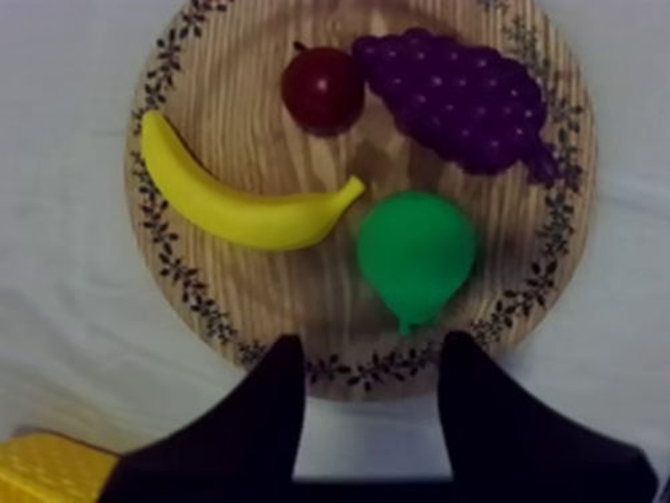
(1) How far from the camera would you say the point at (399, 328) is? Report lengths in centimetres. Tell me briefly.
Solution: The distance between the lens and the point at (399, 328) is 35.1cm.
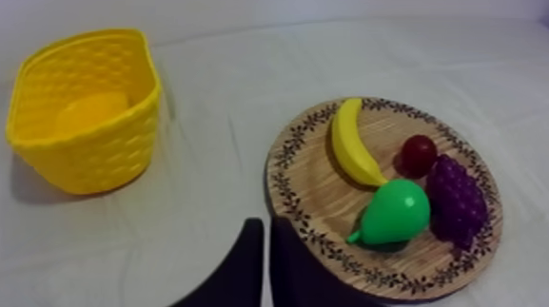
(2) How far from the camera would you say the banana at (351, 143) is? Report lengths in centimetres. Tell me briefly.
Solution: The distance between the lens and the banana at (351, 143) is 45.8cm.
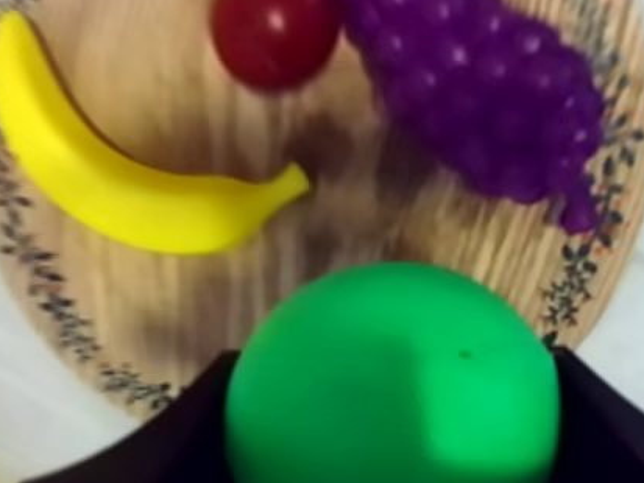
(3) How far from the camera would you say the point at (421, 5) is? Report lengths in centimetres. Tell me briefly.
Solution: The distance between the lens and the point at (421, 5) is 20.8cm.
